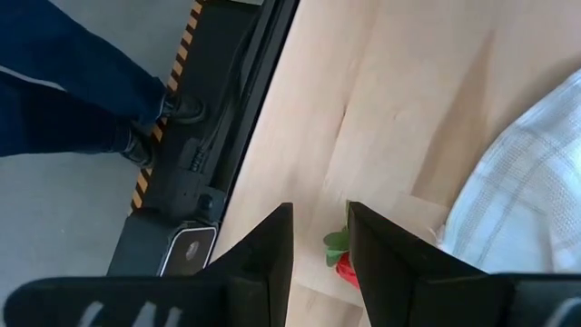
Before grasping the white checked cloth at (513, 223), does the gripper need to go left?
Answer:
No
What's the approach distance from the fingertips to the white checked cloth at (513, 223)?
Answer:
0.041 m
